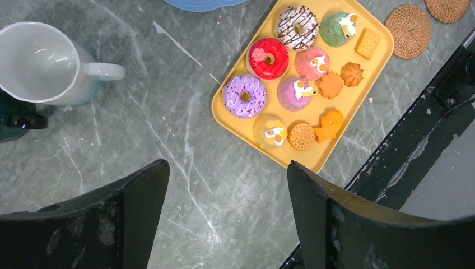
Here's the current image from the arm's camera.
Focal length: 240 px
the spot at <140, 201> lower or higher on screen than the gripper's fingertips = lower
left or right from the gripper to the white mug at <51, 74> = left
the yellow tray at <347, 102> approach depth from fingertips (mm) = 242
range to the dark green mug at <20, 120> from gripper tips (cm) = 28.1
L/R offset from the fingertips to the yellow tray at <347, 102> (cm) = 20.1 right
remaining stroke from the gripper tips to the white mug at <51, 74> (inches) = 7.7
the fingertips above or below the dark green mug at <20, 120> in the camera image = below
